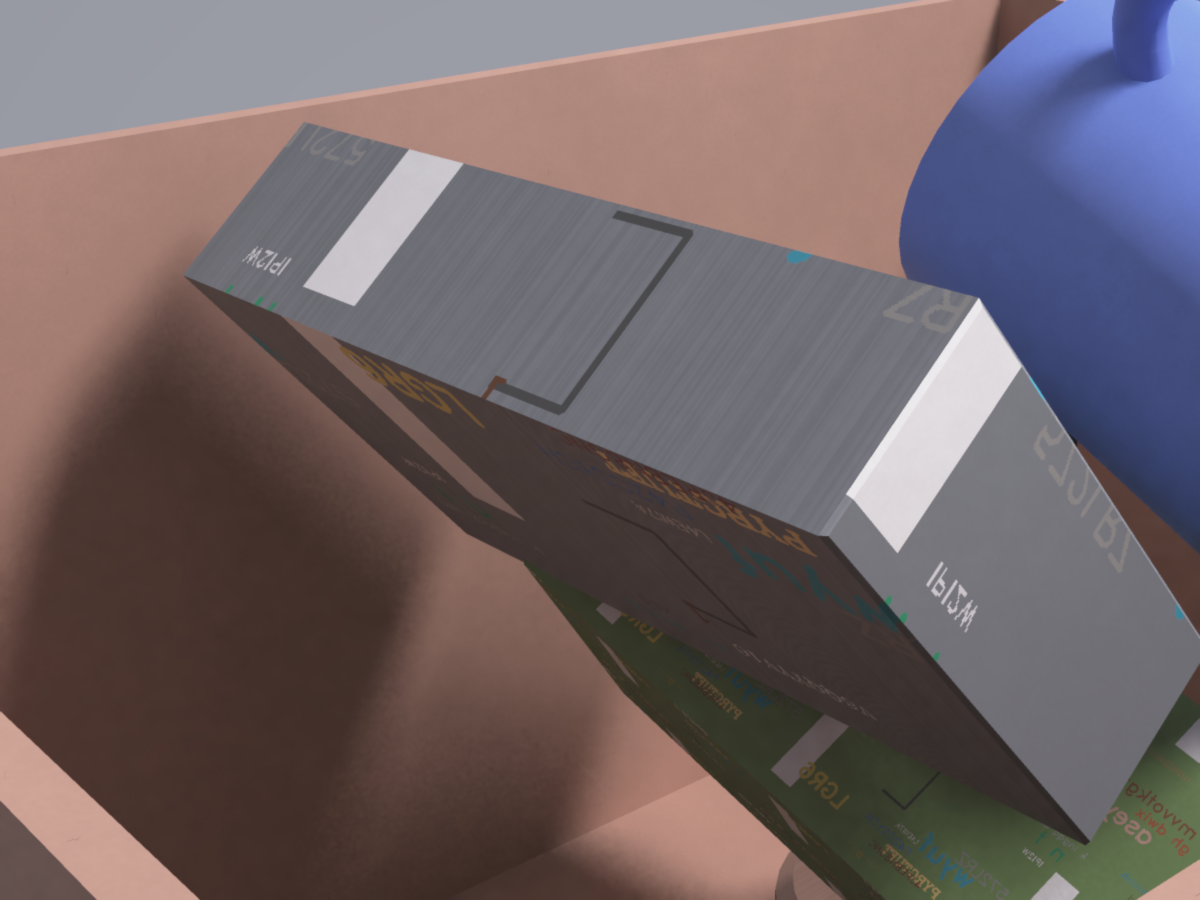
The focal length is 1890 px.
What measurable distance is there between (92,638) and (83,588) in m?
0.012

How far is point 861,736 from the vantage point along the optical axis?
0.371m

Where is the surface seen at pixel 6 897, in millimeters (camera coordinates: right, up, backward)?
(-51, -38, -162)

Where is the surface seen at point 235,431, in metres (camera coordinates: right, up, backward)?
(-0.081, 0.004, -0.421)

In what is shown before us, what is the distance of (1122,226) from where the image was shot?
0.336 meters

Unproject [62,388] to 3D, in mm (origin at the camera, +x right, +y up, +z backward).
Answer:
(-111, 13, -391)

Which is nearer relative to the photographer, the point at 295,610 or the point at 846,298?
the point at 846,298

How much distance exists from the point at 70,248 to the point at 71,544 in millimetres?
64

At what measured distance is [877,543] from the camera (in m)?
0.252

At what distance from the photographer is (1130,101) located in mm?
342

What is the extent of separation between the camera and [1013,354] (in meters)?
0.261

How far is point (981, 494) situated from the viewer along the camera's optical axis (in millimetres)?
264

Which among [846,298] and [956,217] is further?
[956,217]

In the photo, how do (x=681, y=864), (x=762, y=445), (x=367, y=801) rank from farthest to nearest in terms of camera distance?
(x=681, y=864) → (x=367, y=801) → (x=762, y=445)

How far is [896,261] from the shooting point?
54.9cm

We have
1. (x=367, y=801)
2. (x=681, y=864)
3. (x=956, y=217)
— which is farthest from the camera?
(x=681, y=864)

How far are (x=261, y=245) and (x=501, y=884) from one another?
0.723ft

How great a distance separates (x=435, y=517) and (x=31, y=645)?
0.105 meters

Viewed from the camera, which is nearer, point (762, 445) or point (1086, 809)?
point (762, 445)

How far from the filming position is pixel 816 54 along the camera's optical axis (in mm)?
503

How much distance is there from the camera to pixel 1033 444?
269 mm

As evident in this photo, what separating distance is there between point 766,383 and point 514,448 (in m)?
0.064

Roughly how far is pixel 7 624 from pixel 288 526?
0.224 ft
